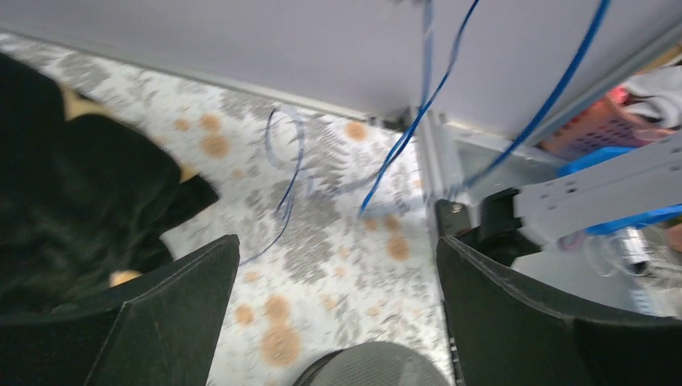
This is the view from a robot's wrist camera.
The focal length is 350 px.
distance from fingertips to the black perforated disc spool:
268 millimetres
